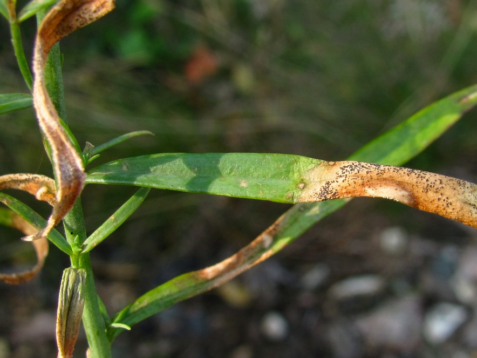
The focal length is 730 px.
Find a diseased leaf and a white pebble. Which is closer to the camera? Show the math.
Diseased leaf: pixel (347, 184), depth ≈ 7.0 cm
White pebble: pixel (443, 322), depth ≈ 23.7 cm
Compare the depths: 7.0 < 23.7
Closer to the camera: diseased leaf
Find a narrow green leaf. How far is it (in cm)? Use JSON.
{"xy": [312, 213], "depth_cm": 8.7}
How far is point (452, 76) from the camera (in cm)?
29.8
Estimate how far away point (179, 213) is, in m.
0.253
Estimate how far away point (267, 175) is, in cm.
7.2
